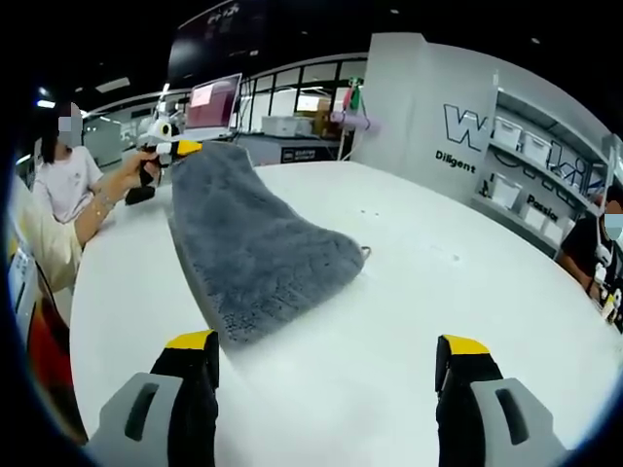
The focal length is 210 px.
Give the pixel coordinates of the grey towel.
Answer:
[254, 253]

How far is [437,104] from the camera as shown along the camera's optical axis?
5.916 ft

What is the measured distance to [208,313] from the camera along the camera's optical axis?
18.1 cm

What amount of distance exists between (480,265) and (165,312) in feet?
1.75

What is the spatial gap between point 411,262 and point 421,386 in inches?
8.22

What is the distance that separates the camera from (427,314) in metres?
0.22

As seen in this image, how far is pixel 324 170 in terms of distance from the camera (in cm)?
78.3

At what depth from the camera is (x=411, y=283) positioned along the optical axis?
0.27m

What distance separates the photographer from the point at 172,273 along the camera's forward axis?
21.4 centimetres

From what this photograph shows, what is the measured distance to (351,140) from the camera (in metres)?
2.57

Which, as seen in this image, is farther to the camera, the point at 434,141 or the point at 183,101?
the point at 183,101

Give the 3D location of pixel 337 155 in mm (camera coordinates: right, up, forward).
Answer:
(198, 1199, 2641)

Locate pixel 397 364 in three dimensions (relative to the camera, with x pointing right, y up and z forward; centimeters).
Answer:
(7.1, -11.6, 16.2)

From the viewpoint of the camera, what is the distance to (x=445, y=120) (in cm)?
183.8

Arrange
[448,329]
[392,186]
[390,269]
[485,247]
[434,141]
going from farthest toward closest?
[434,141] > [392,186] > [485,247] > [390,269] > [448,329]

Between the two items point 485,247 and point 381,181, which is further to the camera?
point 381,181

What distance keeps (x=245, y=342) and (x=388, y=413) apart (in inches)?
5.56

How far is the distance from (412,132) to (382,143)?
0.43 m
